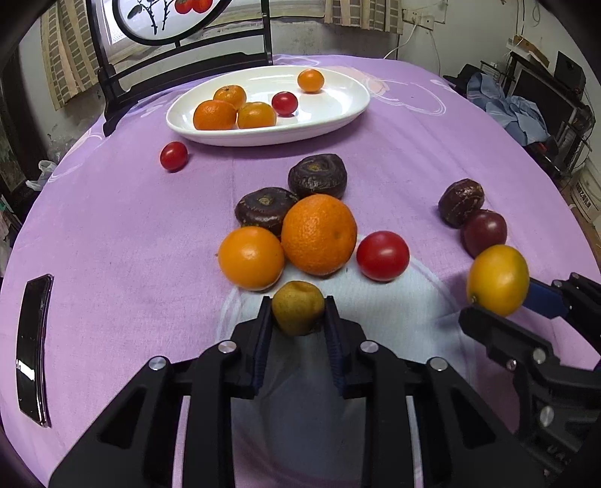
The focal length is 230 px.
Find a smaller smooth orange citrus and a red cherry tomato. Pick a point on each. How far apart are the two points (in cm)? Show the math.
Smaller smooth orange citrus: at (250, 258), depth: about 11.4 cm
Red cherry tomato: at (382, 256), depth: about 12.0 cm
Difference across the image: about 7.0 cm
Depth difference = 12.0 - 11.4 = 0.6 cm
Straight-line distance = sqrt(difference across the image^2 + depth difference^2) = sqrt(7.0^2 + 0.6^2) = 7.0 cm
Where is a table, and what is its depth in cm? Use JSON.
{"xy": [112, 225], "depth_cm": 16.5}
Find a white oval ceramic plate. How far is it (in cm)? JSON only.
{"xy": [338, 116], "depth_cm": 18.2}
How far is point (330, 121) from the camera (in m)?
0.179
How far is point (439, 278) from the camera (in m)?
0.133
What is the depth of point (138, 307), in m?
0.125
